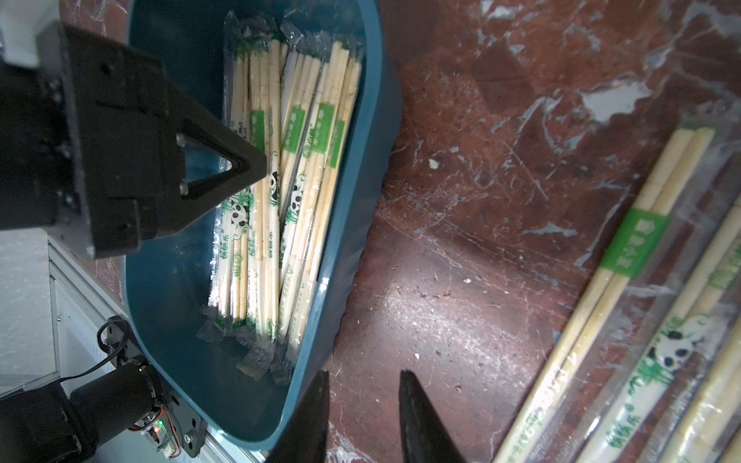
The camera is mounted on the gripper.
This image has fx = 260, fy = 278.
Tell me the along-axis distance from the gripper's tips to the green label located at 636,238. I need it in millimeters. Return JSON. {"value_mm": 35}
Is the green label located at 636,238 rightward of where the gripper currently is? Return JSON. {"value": true}
